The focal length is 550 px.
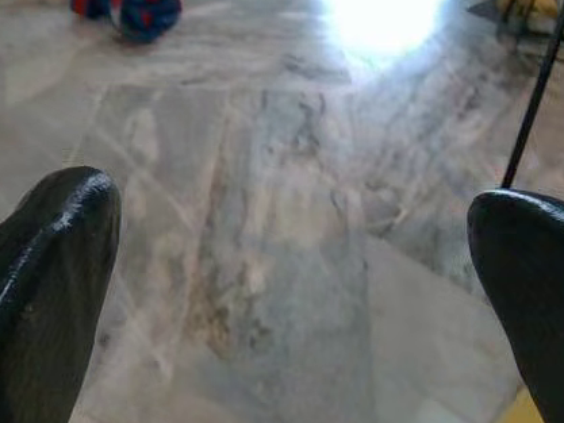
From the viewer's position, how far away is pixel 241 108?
1312 millimetres

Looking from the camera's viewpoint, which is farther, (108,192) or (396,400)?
(396,400)

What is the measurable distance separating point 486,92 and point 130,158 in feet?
3.02

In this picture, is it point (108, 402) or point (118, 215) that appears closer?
point (118, 215)

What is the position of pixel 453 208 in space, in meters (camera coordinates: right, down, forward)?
(0.352, -0.007, 1.141)

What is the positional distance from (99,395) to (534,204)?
2.782 ft

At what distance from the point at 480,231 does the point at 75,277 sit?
7.0 cm

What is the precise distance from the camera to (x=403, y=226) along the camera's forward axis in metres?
1.10

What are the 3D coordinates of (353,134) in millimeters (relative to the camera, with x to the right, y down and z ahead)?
(167, -181, 1275)

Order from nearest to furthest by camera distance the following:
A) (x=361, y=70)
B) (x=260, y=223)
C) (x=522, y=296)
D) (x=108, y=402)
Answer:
(x=522, y=296) → (x=108, y=402) → (x=260, y=223) → (x=361, y=70)

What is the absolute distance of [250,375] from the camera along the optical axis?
0.87m

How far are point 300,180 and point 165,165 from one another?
289 millimetres

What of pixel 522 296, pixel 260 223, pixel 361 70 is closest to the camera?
pixel 522 296

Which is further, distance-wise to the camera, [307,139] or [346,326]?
[307,139]

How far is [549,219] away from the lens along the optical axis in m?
0.08

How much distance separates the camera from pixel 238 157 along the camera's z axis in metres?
1.19

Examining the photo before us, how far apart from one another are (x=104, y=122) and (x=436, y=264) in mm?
783

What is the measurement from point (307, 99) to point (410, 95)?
26.8cm

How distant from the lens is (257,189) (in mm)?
1133

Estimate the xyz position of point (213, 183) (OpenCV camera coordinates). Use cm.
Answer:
(-14.3, -6.0, 113.5)

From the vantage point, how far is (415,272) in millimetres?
1025

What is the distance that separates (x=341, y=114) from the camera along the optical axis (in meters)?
1.32

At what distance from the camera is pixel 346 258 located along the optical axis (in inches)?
40.69
